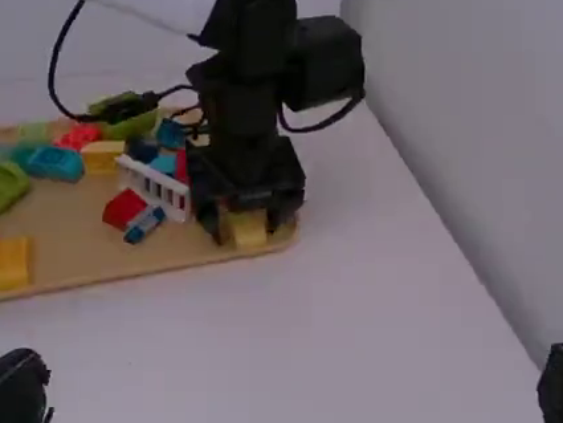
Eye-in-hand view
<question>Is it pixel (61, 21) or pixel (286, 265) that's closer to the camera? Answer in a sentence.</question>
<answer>The closer one is pixel (286, 265).</answer>
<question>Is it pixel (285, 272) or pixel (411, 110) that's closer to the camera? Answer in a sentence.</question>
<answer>Pixel (285, 272) is nearer the lens.</answer>
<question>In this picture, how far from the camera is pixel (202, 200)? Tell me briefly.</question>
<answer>Approximately 46.6cm.</answer>
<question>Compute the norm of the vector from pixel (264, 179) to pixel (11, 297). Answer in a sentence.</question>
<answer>I get 25.5cm.</answer>
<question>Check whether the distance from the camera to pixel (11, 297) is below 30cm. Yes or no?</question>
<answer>No</answer>
